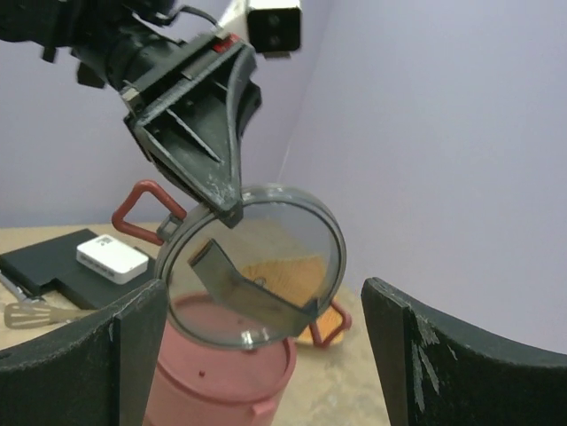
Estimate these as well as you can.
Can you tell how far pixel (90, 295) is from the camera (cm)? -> About 56.9 centimetres from the camera.
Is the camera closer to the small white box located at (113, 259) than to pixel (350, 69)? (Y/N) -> Y
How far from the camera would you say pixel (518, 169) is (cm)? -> About 59.4 centimetres from the camera.
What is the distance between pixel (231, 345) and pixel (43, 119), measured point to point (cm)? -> About 60.7 centimetres, straight-line.
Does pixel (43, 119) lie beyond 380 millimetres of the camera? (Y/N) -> Y
